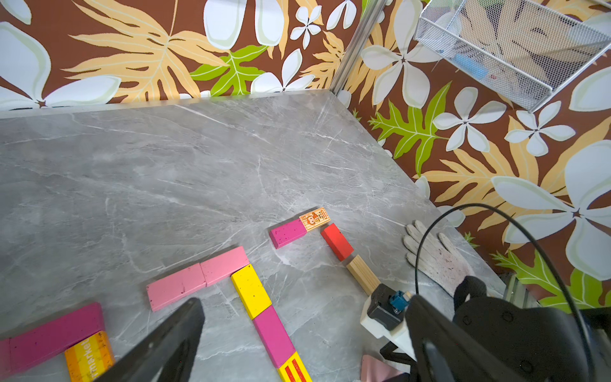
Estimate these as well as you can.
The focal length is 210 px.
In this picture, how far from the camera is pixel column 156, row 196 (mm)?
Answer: Estimated at 328 mm.
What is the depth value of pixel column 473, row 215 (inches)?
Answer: Maybe 23.0 in.
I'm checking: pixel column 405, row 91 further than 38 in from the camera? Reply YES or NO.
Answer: NO.
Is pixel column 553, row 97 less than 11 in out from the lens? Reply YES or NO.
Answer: NO.
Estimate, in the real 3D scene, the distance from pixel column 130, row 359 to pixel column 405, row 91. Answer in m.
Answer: Around 0.733 m, point to point.
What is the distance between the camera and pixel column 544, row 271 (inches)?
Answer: Looks like 19.8 in.
